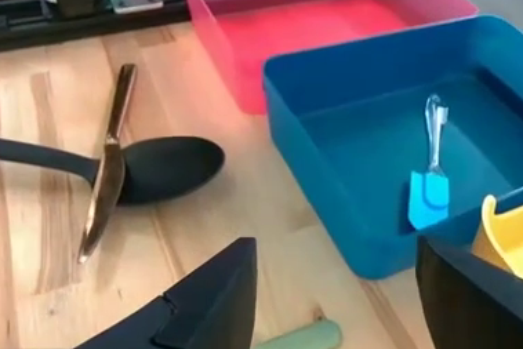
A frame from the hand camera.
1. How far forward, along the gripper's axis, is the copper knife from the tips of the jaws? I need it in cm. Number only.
21.3
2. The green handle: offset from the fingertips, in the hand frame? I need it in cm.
left: 0.3, then down: 12.9, then forward: 12.6
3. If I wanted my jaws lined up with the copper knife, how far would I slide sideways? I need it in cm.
left: 15.2
